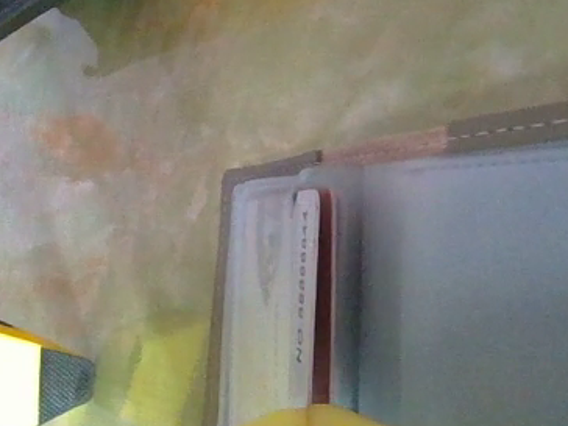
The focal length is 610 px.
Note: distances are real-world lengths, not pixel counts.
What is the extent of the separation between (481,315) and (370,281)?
0.03 m

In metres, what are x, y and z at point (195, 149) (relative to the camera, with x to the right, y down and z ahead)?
(-0.030, -0.022, 0.205)

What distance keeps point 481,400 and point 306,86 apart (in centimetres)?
9.5

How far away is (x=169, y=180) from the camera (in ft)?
0.70

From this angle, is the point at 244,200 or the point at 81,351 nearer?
the point at 244,200

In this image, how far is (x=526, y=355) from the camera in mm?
111

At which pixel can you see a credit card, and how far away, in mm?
(309, 280), 115 mm

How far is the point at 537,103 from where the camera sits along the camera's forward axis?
0.12 meters

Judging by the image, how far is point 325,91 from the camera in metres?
0.17

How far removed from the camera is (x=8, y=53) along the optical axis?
1.181ft

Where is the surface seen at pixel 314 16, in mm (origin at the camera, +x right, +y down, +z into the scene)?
(9, -56, 172)

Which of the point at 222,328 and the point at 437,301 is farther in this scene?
the point at 222,328

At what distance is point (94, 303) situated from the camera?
241 millimetres

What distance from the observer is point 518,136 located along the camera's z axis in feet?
0.40

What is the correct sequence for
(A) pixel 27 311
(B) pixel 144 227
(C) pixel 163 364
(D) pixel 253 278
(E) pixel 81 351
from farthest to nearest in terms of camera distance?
(A) pixel 27 311 → (E) pixel 81 351 → (B) pixel 144 227 → (C) pixel 163 364 → (D) pixel 253 278

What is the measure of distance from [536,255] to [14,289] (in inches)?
10.30

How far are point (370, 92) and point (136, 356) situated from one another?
0.408 feet

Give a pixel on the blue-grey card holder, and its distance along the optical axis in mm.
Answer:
(560, 325), 107 mm

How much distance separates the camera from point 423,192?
13.4 centimetres
